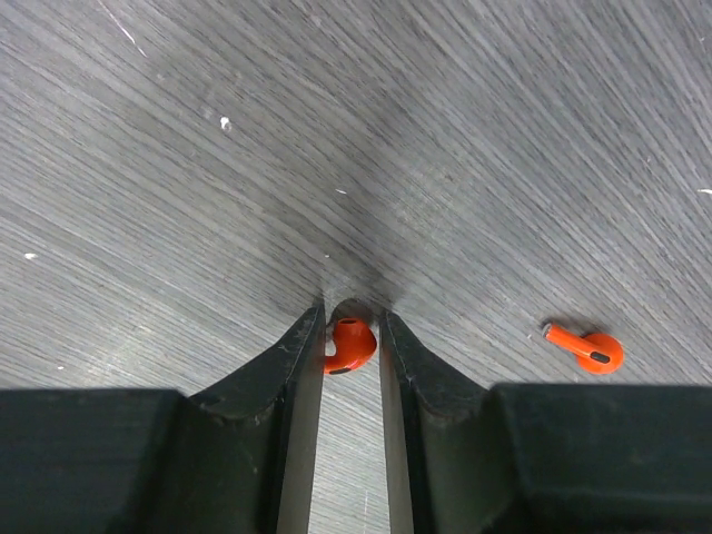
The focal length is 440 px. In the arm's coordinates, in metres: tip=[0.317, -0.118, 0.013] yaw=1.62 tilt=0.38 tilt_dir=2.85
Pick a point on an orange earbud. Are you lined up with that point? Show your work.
Orange earbud: at (354, 339)
Going straight down, the gripper lands at: (349, 318)
Offset right in the picture ~ 0.001 m
Offset up in the picture ~ -0.004 m
Picture right, in the arm's axes = (cos(yaw), sin(yaw)) = (cos(1.62), sin(1.62)) = (-0.049, 0.999)
Picture up, in the arm's axes = (-sin(yaw), cos(yaw)) = (-0.999, -0.049)
Move = offset right * picture right + offset up * picture up = 0.001 * (-0.049, 0.999) + (-0.004) * (-0.999, -0.049) = (0.004, 0.001) m
Goal = tip + move = (0.317, -0.118) + (0.004, 0.001) = (0.321, -0.117) m
Length of the move = sqrt(0.004**2 + 0.001**2) = 0.004 m
Lined up (within 0.02 m)? 0.004 < 0.02, so yes
